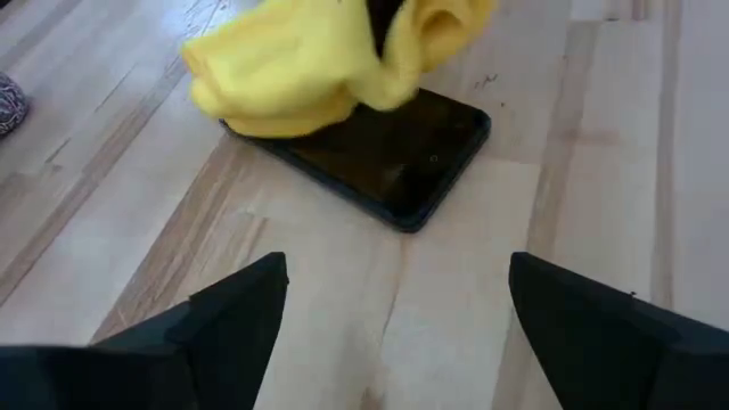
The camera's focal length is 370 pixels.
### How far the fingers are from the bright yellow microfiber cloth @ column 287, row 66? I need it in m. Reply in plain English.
The gap from the gripper tips to the bright yellow microfiber cloth @ column 287, row 66 is around 0.108 meters.

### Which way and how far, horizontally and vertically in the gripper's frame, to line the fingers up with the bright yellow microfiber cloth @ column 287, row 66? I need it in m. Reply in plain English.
The sideways and vertical offset from the gripper's axis to the bright yellow microfiber cloth @ column 287, row 66 is 0.046 meters to the left and 0.059 meters up.

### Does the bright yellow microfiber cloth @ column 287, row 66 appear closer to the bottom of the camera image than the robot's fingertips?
No.

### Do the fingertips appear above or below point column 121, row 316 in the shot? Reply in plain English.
In the shot, the fingertips are above point column 121, row 316.

